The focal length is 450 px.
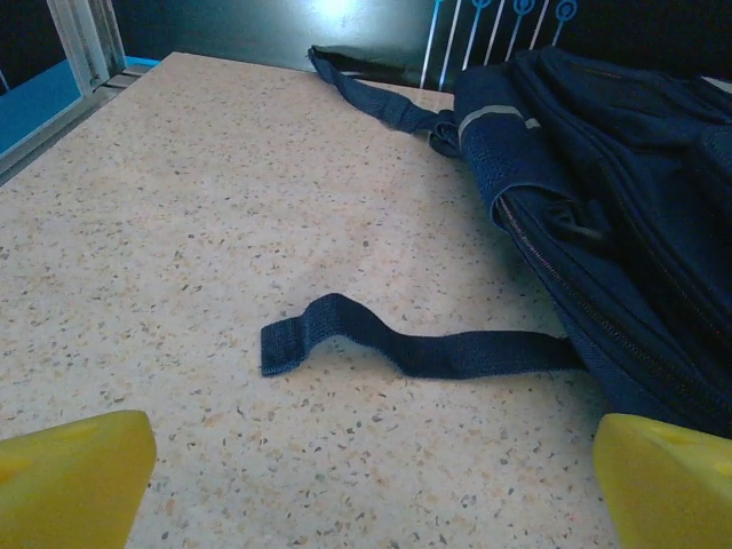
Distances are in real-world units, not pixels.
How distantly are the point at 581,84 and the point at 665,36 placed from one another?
175 mm

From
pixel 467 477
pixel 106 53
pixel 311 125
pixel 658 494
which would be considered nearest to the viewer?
pixel 658 494

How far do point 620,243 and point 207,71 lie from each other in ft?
1.243

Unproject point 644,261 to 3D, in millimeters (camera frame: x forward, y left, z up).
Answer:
(183, -115, 5)

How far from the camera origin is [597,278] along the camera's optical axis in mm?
185

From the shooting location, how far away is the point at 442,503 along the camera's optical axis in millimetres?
162

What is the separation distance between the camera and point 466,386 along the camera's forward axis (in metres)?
0.200

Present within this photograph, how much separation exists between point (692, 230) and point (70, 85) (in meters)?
0.488

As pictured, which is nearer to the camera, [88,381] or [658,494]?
[658,494]

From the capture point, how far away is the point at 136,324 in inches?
8.04

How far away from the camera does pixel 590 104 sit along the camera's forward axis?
0.880 ft

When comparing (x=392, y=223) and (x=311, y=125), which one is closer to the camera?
(x=392, y=223)

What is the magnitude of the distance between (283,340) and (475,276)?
116 mm

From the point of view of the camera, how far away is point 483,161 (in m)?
0.255

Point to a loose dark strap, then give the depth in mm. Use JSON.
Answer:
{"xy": [423, 349], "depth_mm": 209}

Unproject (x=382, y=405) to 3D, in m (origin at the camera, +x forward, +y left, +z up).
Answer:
(0.189, -0.007, -0.056)

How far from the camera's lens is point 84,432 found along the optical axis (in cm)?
7.9

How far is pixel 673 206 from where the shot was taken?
199 mm
